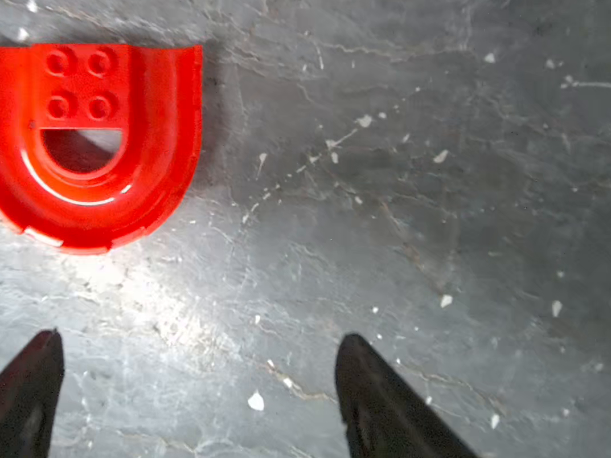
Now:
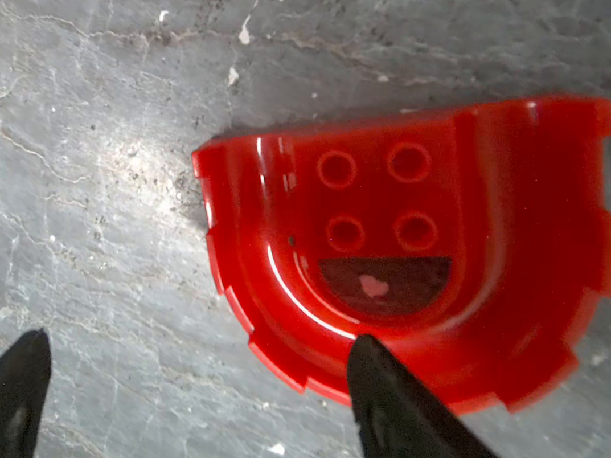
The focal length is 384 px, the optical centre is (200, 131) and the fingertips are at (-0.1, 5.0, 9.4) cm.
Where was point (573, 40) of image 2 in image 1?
[219, 24]
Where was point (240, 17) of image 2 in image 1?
out of view
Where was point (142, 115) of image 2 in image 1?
out of view
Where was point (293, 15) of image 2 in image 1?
out of view
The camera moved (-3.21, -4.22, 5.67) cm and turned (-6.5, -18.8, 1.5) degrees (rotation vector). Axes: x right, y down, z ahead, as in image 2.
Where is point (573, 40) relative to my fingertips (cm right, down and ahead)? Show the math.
Same point in image 1: (219, 24)
Lens distortion: small
With the camera's turn undone = (219, 24) rotated by (6.5, 18.8, -1.5) degrees = (352, -38)
Disparity in x = 352 - 573 = -221 px
Pixels from centre = 352 - 200 = 152 px
Depth = (focal length * move right - pixels from centre * move ahead) / disparity = (384 * (-3.21) - 152 * 5.67) / (-221) = (-1232.64 - 861.84) / (-221) = -2094.48 / (-221) = 9.5 cm
Right of the camera = (x - centre x) * depth / focal length = (573 - 200) * 9.5 / 384 = 9.2 cm
Down from the camera = (y - centre y) * depth / focal length = (40 - 131) * 9.5 / 384 = -2.3 cm
From the fingertips = (right, down, depth) - fingertips = (9.2, -2.3, 9.5) - (-0.1, 5.0, 9.4) = (9.3, -7.3, 0.1) cm
Between the fingers? no
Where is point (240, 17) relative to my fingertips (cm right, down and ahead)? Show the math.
Same point in image 1: out of view, so can't triangulate
Depth ≈ 11.9 cm
Right of the camera ≈ 1.2 cm
Down from the camera ≈ -3.3 cm
From the fingertips = (right, down, depth) - fingertips = (1.2, -3.3, 11.9) - (-0.1, 5.0, 9.4) = (1.3, -8.3, 2.5) cm
Between the fingers? no
